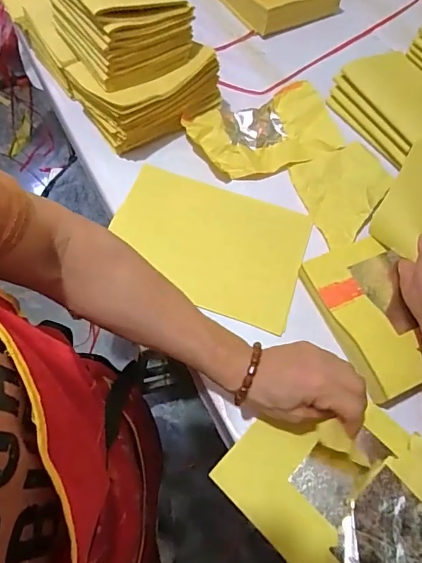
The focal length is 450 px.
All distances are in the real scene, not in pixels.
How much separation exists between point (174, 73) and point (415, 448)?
1.620ft

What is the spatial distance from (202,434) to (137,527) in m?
0.96

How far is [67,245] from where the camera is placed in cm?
33.9

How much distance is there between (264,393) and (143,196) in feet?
0.98

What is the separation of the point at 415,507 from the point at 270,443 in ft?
0.45

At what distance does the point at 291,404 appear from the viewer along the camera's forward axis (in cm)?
38.3

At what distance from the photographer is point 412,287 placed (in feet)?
1.44

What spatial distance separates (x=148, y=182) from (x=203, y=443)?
93.8 centimetres

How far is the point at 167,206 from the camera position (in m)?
0.57

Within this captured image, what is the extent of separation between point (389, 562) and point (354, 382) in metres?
0.16

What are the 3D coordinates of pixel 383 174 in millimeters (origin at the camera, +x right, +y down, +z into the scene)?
(226, -143, 583)

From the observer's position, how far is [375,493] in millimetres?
420

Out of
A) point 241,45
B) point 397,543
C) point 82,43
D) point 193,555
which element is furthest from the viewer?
point 193,555

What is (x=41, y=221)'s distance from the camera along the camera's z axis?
315 mm

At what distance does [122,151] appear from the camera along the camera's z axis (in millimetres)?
579

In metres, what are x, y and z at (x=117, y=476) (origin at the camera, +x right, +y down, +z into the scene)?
(-0.076, 0.158, 0.388)

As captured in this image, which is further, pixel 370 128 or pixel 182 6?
pixel 370 128

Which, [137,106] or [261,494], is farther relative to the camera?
[137,106]

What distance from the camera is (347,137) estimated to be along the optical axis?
0.63 m

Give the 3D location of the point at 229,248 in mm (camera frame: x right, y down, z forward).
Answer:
(24, -45, 574)

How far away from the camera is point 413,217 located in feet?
1.66

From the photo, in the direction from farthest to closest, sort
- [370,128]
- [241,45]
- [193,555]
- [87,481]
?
1. [193,555]
2. [241,45]
3. [370,128]
4. [87,481]
